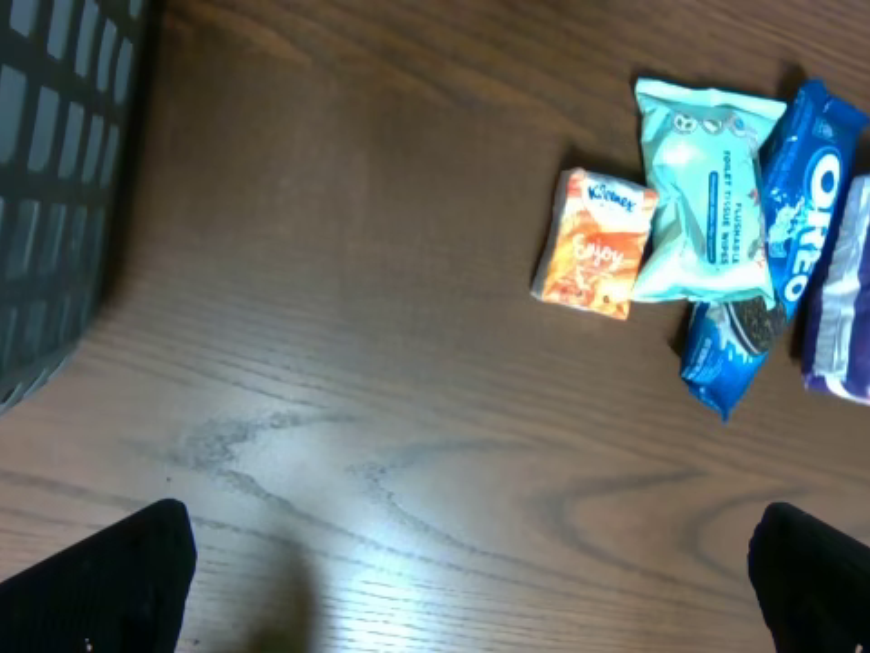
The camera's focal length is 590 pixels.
The gap from the gripper tips to the teal packet at pixel column 707, row 126 is around 29 cm.
Along the camera's viewing axis, the Oreo packet at pixel column 736, row 327 is 33 cm out.
The TCP must translate sideways to align with the Oreo packet at pixel column 736, row 327, by 15 cm right.
